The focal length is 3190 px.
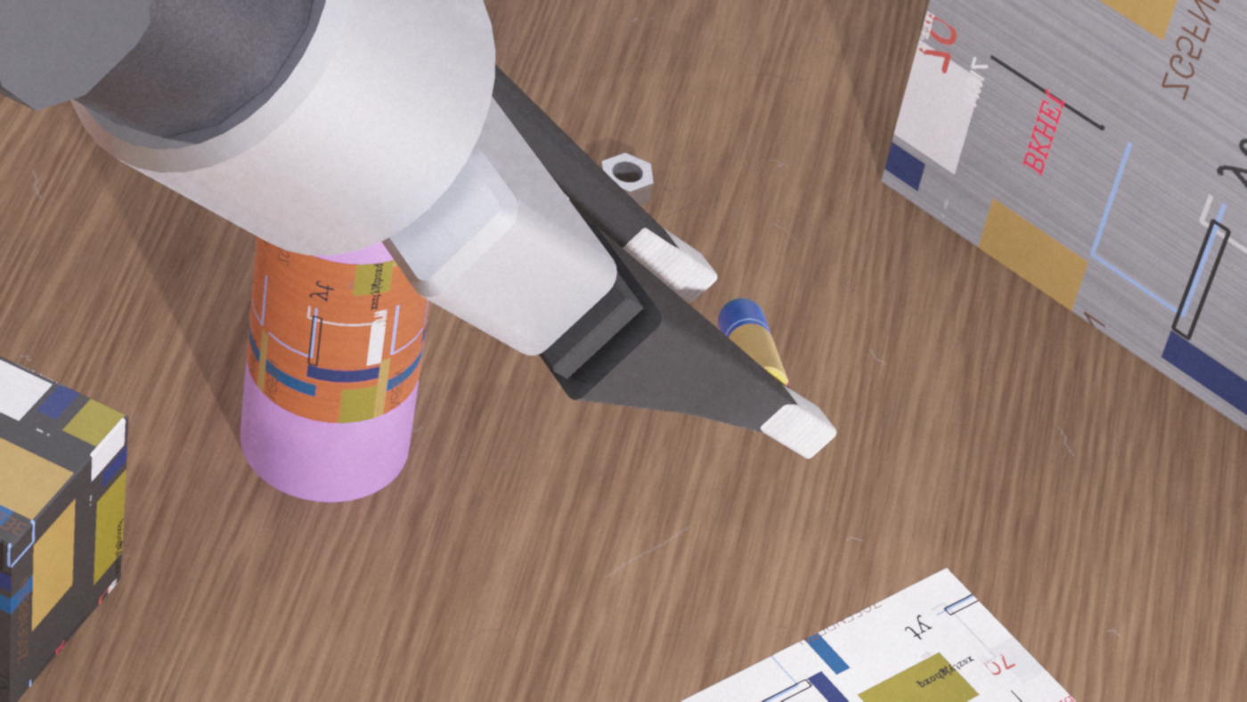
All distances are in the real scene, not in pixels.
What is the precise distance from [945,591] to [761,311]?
42.7 centimetres

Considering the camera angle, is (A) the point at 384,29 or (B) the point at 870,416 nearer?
(A) the point at 384,29

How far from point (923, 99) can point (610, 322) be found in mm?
674

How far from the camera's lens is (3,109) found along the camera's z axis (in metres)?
1.230

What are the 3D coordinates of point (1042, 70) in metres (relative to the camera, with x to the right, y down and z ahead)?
(0.156, -0.104, 1.186)

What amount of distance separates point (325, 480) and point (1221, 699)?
1.048ft

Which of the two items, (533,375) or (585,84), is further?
(585,84)

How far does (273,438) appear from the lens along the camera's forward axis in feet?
3.600

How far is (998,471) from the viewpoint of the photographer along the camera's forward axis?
1.169 metres

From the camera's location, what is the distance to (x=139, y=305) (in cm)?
116.6

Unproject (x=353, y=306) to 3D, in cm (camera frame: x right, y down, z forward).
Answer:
(-8.8, -1.5, 104.4)

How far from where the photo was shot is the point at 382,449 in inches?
43.42

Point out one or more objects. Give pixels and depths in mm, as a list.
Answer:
- nut (632,175): 1249 mm

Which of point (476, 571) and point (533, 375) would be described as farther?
point (533, 375)

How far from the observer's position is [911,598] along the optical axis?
1.118 meters

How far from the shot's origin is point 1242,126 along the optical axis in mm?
1134

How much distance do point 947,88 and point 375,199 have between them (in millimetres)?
707

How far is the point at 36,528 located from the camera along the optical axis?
983 mm
